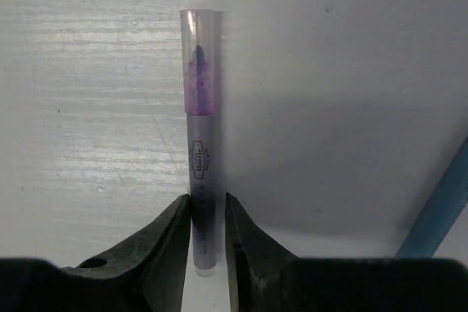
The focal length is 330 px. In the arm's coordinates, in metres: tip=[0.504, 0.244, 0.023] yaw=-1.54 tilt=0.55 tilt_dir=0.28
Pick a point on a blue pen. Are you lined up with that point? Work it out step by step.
Blue pen: at (458, 185)
Going straight down, the gripper lands at: (206, 203)
Offset right in the image ≈ 0.103 m
Offset up in the image ≈ 0.015 m
Image right, in the arm's axes = (cos(yaw), sin(yaw)) = (cos(-1.54), sin(-1.54)) = (0.031, -1.000)
Image up, in the arm's axes = (-sin(yaw), cos(yaw)) = (1.000, 0.031)
Move = offset right × image right + offset up × image up = 0.103 × (0.031, -1.000) + 0.015 × (1.000, 0.031) = (0.018, -0.103) m
Goal = tip + move = (0.504, 0.244) + (0.018, -0.103) = (0.522, 0.141) m
Distance to move = √(0.018² + (-0.103)²) = 0.105 m
Lined up (within 0.02 m)? 0.105 ≥ 0.02, so no
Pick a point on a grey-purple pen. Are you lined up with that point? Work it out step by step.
Grey-purple pen: at (197, 22)
Going straight down, the gripper lands at: (206, 203)
Offset right in the image ≈ -0.002 m
Offset up in the image ≈ 0.076 m
Image right, in the arm's axes = (cos(yaw), sin(yaw)) = (cos(-1.54), sin(-1.54)) = (0.031, -1.000)
Image up, in the arm's axes = (-sin(yaw), cos(yaw)) = (1.000, 0.031)
Move = offset right × image right + offset up × image up = -0.002 × (0.031, -1.000) + 0.076 × (1.000, 0.031) = (0.076, 0.004) m
Goal = tip + move = (0.504, 0.244) + (0.076, 0.004) = (0.580, 0.248) m
Distance to move = √(0.076² + 0.004²) = 0.076 m
Lined up (within 0.02 m)? 0.076 ≥ 0.02, so no
